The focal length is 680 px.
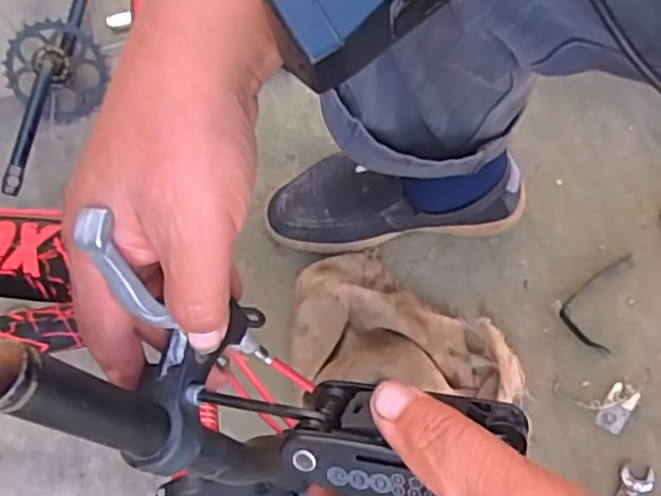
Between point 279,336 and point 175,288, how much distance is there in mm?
452

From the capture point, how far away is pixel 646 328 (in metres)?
0.70

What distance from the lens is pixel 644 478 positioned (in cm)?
66.0

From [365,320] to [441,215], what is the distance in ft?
0.42

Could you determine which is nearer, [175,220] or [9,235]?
[175,220]

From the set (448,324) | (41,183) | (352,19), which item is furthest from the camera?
(41,183)

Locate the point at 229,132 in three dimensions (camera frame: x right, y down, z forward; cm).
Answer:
(-3.5, -4.0, 23.6)

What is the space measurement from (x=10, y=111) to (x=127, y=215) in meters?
0.63

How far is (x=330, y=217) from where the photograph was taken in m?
0.69

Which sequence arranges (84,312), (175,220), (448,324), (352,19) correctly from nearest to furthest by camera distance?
(352,19) → (175,220) → (84,312) → (448,324)

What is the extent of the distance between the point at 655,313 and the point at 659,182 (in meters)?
0.14

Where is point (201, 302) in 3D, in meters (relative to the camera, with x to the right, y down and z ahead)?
(-0.048, 0.021, 0.251)

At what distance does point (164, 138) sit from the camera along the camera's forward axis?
0.23m

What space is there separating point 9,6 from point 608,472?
0.85m

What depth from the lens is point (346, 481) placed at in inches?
9.61

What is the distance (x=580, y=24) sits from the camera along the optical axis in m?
0.37

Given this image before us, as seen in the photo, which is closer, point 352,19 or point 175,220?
point 352,19

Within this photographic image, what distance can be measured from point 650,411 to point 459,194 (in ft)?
0.97

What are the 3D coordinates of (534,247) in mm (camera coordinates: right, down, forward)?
(216, 0, 719)

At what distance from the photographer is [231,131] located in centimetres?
23.6

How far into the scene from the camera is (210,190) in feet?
0.77

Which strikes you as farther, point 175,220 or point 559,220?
point 559,220

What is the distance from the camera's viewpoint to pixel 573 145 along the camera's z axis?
2.444 ft
